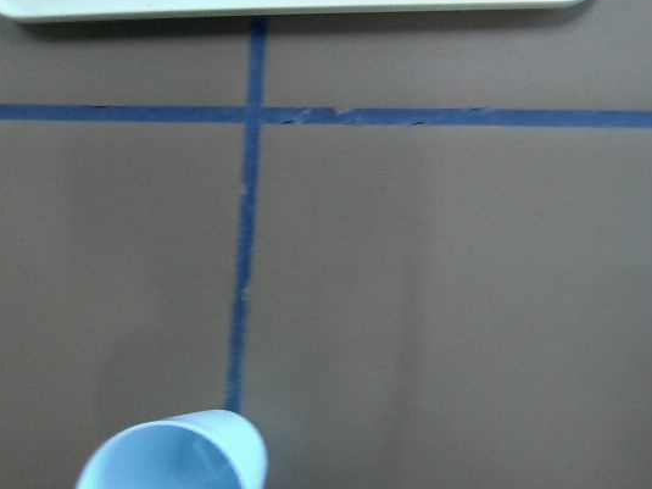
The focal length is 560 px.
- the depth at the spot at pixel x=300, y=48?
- The spot at pixel x=300, y=48 sits about 0.367 metres away.
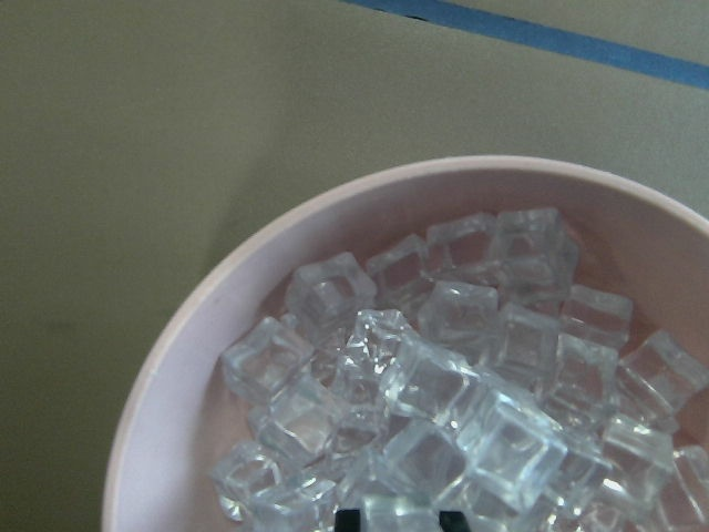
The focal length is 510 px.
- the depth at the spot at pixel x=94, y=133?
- The spot at pixel x=94, y=133 sits about 0.224 metres away.
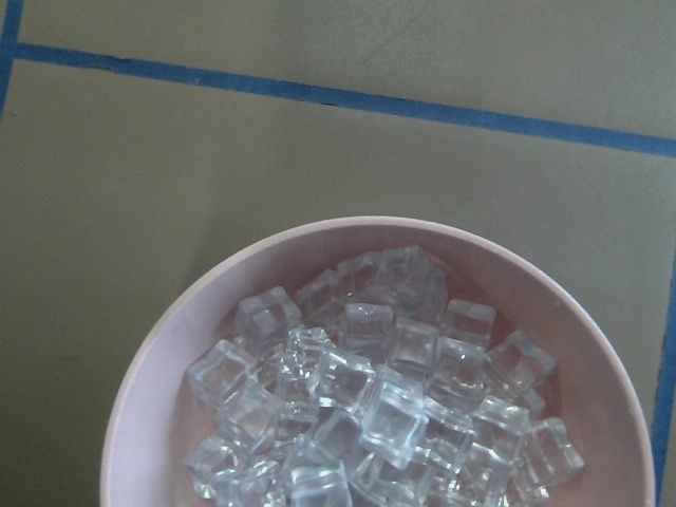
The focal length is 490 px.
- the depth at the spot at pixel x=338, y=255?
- The spot at pixel x=338, y=255 sits about 0.220 metres away.
